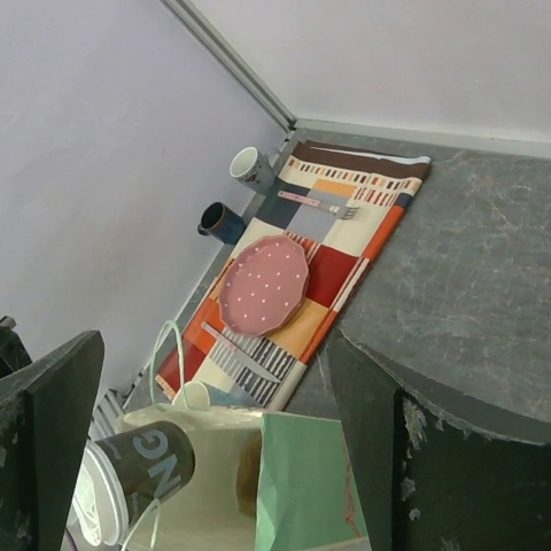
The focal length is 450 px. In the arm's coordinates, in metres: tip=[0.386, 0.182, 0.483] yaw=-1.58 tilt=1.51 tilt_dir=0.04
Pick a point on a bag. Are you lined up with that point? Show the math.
Bag: pixel (309, 510)
Spot straight below the gripper: (526, 508)
Error right in the picture ≈ -0.128 m
Error up in the picture ≈ -0.009 m
Picture right, in the arm's axes = (cos(yaw), sin(yaw)) = (cos(-1.58), sin(-1.58)) = (-0.009, -1.000)
Picture up, in the arm's axes = (-sin(yaw), cos(yaw)) = (1.000, -0.009)
Move = error right * picture right + error up * picture up = -0.128 * (-0.009, -1.000) + (-0.009) * (1.000, -0.009) = (-0.008, 0.128) m
Goal = tip + move = (0.386, 0.182) + (-0.008, 0.128) = (0.378, 0.310) m
Distance to move = sqrt((-0.008)^2 + 0.128^2) = 0.128 m
Lined up (within 0.02 m)? 0.128 >= 0.02, so no
